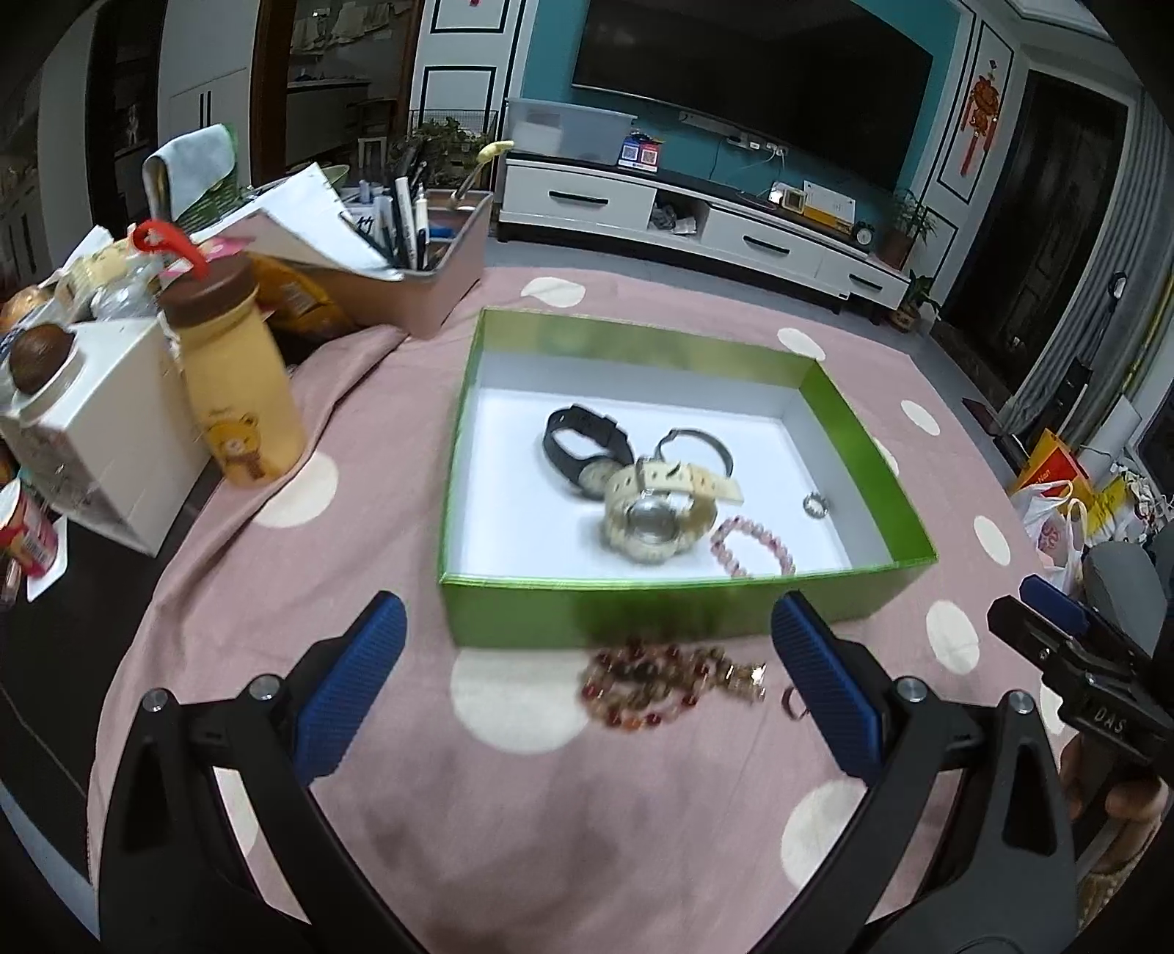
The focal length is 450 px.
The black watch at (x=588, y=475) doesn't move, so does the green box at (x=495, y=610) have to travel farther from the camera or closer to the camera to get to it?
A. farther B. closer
A
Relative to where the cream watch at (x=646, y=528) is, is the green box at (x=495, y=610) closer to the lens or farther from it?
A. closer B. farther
A
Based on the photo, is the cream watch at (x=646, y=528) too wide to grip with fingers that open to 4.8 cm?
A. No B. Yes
B
